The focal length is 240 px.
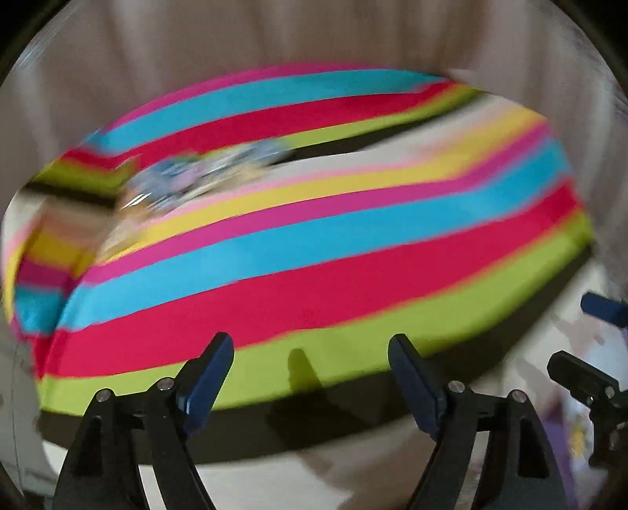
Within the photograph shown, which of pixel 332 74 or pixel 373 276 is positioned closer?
pixel 373 276

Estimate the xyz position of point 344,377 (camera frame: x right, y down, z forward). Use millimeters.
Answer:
(24, 75, 153)

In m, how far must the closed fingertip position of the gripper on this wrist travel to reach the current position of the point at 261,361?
0.058

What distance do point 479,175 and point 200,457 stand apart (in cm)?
45.7

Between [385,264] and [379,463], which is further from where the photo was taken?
[385,264]

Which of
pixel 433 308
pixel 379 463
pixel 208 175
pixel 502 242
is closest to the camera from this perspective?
pixel 379 463

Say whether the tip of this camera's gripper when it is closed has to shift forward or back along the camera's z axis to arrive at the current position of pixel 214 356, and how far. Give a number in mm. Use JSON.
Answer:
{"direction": "back", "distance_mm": 41}

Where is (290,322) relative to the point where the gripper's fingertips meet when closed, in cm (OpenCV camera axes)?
(-1.5, 0.7, 5.2)

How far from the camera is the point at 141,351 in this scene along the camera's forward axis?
167mm

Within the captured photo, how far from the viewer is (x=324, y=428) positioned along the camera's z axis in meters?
0.131

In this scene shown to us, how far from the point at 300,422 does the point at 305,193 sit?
0.802 feet

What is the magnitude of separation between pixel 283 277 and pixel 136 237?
233 millimetres

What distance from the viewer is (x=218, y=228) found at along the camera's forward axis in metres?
0.260

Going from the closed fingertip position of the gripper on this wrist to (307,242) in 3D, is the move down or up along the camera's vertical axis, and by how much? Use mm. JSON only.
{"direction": "up", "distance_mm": 60}

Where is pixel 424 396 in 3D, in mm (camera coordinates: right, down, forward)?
(41, 46, 71)

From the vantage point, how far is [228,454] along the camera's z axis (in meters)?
0.118

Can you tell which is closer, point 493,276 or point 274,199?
point 493,276

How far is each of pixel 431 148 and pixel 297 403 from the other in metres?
0.394

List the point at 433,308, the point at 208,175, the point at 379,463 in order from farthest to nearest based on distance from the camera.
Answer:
the point at 208,175 → the point at 433,308 → the point at 379,463

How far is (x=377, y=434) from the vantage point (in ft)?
0.409

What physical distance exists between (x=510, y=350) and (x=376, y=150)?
13.20 inches

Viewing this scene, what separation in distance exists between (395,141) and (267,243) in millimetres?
287

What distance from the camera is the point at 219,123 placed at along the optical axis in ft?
1.204

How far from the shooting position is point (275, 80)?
1.163ft

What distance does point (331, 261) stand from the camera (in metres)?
0.214

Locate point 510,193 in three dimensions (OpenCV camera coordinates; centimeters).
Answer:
(29.3, -11.0, 24.8)

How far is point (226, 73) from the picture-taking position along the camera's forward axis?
333 millimetres
